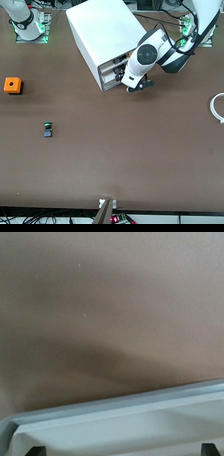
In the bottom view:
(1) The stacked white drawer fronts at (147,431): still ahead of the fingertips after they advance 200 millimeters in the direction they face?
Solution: No.
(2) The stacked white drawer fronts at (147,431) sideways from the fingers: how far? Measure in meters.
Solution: Just about 0.015 meters to the right.
